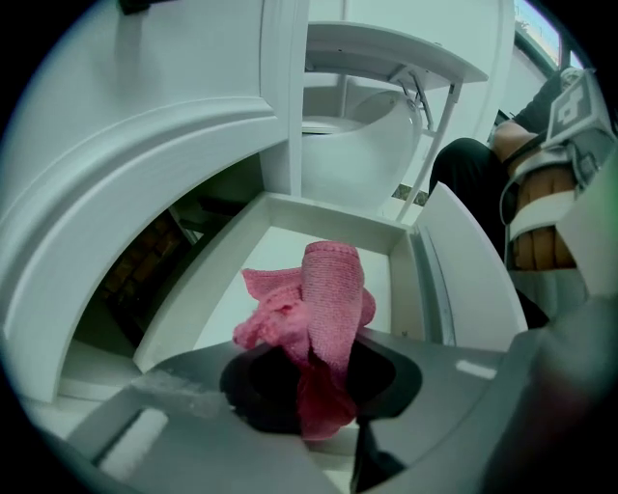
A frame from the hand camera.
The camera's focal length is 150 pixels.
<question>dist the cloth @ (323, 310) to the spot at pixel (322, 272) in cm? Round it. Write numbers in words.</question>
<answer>two centimetres</answer>
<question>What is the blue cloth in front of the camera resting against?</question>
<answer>The cloth is pink, not blue.</answer>
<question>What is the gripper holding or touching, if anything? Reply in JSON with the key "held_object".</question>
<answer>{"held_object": "pink cloth"}</answer>
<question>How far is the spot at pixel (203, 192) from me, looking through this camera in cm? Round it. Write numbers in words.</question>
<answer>twenty-seven centimetres</answer>
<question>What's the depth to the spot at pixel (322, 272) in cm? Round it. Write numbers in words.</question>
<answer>eight centimetres</answer>
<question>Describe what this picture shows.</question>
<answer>A wrist or gripper camera looks past its jaws, which hold a pink cloth over an open white drawer, with white furniture behind and part of a person at the right.</answer>
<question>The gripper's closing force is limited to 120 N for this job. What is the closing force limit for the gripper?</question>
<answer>The closing force limit is 120 N.</answer>
